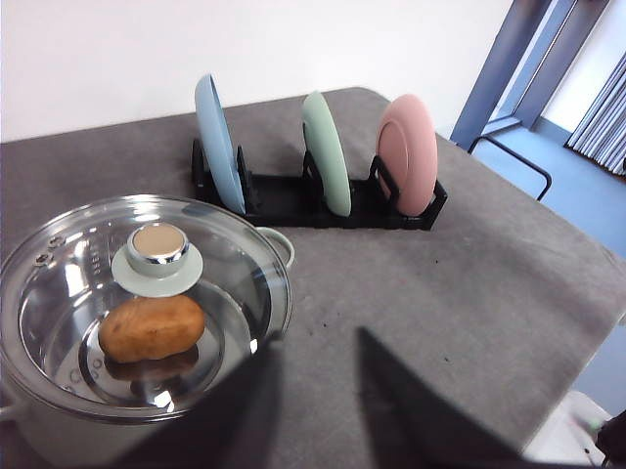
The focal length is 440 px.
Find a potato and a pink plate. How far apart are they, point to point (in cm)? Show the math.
Potato: pixel (147, 327), depth ≈ 41.0 cm
Pink plate: pixel (407, 144), depth ≈ 67.6 cm
Gap in the image plane ≈ 36.5 cm
Depth gap = 67.6 − 41.0 = 26.6 cm
Straight-line distance = √(gap in the image plane² + depth gap²) = √(36.5² + 26.6²) = 45.2 cm
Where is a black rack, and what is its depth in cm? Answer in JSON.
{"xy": [279, 200], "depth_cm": 74.5}
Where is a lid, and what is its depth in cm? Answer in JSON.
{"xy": [60, 288], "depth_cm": 40.6}
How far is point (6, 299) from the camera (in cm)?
35.0
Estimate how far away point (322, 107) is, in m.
0.63
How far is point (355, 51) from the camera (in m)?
1.13
